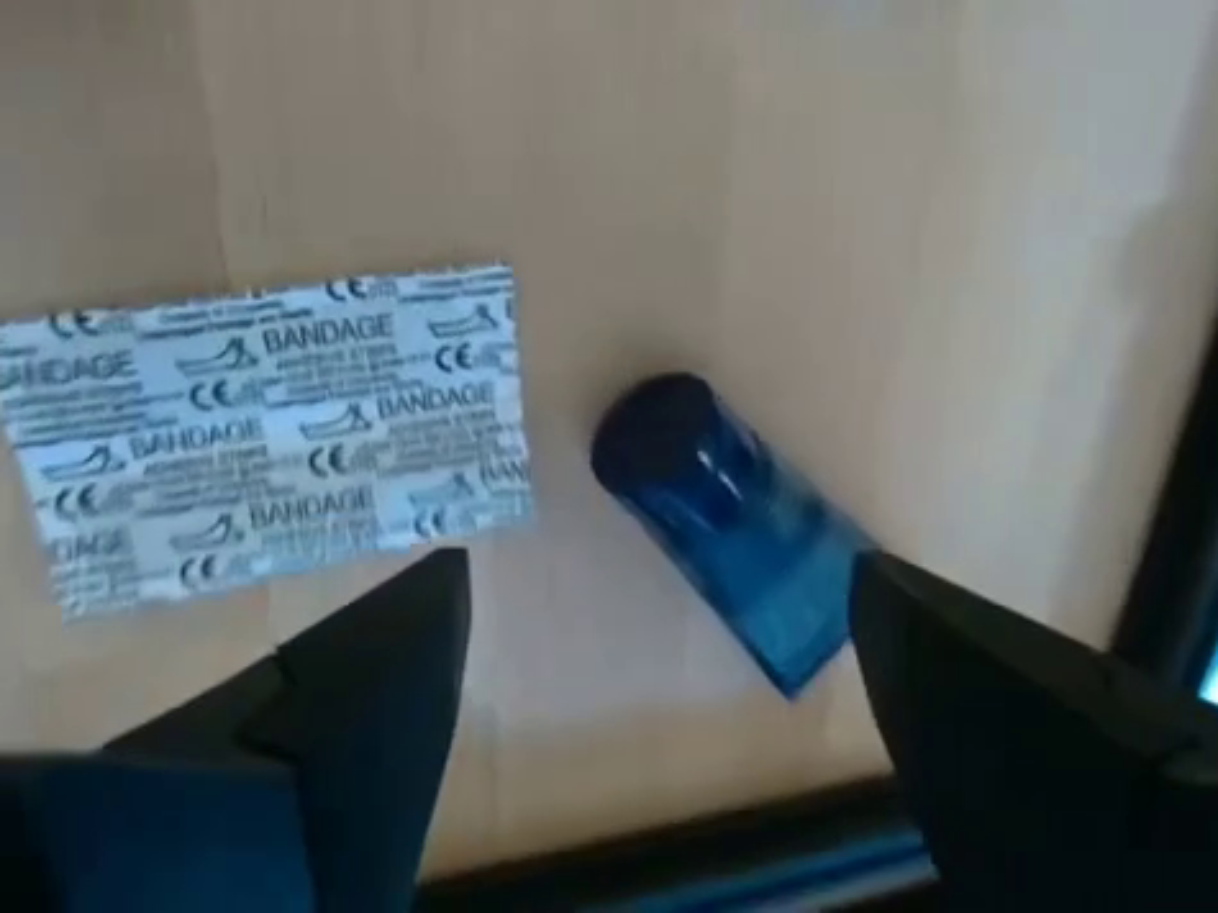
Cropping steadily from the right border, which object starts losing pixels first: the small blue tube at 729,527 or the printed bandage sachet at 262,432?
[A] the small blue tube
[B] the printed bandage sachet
[A]
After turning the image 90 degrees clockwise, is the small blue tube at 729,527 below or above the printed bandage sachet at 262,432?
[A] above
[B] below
[B]
